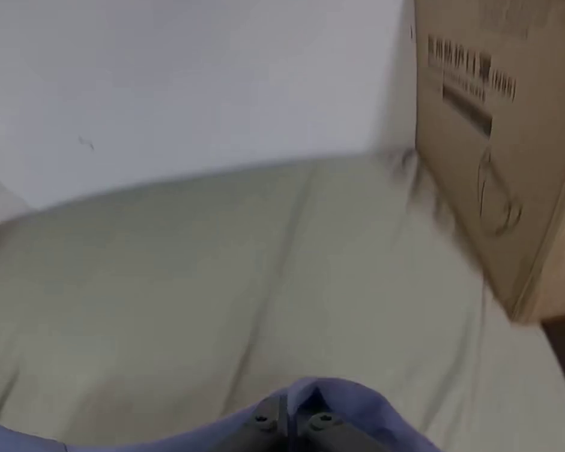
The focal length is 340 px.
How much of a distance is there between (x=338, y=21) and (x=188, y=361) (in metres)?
0.781

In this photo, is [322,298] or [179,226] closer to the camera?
[322,298]

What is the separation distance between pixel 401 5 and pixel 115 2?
696 mm

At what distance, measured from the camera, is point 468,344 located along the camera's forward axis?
397 millimetres

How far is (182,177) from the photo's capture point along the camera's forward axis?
3.091ft

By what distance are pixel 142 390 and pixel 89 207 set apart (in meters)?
0.701

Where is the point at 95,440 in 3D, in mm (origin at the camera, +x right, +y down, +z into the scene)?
(-255, 282, 351)

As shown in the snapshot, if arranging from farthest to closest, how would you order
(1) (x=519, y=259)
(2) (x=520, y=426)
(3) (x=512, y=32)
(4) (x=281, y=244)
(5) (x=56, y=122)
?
(5) (x=56, y=122) → (4) (x=281, y=244) → (1) (x=519, y=259) → (3) (x=512, y=32) → (2) (x=520, y=426)

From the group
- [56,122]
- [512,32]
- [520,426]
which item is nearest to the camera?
[520,426]

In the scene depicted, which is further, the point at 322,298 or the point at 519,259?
the point at 322,298

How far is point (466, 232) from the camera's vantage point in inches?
22.65

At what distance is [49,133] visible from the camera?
2.854 feet

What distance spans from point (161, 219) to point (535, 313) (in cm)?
76.8

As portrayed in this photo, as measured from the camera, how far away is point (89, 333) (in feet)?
1.686

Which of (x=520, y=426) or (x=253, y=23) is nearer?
(x=520, y=426)

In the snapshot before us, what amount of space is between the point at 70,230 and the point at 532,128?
1.028 m

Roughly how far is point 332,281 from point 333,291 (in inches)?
0.78

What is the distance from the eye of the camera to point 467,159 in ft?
1.822

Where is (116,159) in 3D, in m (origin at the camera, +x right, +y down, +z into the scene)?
(-0.490, -0.206, 0.930)

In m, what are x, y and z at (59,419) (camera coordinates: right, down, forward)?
(-0.335, 0.277, 0.378)

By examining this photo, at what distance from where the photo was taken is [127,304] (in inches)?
21.97

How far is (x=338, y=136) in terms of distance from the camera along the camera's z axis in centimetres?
89.1

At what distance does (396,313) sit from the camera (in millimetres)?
461
